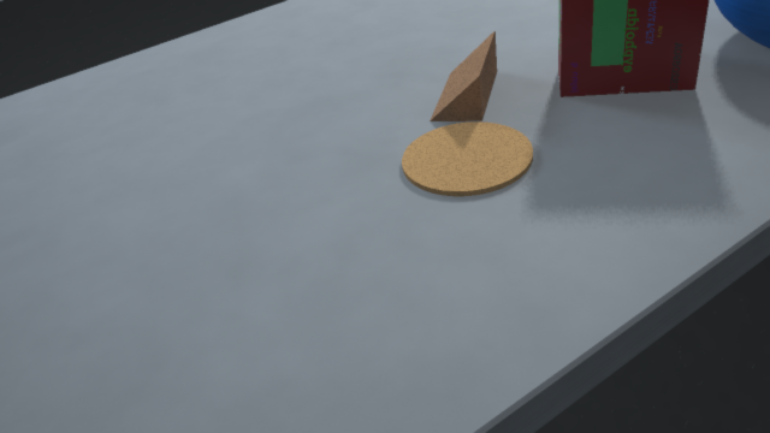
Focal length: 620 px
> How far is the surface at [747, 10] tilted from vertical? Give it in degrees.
14
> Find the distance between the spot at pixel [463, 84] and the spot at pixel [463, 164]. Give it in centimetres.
8.2
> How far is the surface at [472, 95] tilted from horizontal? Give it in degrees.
90
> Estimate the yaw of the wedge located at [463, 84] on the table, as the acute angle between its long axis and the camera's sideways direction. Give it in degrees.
74
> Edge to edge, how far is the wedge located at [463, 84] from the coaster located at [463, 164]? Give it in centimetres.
0.8
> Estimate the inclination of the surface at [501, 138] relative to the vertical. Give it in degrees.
90
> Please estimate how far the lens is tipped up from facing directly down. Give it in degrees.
54
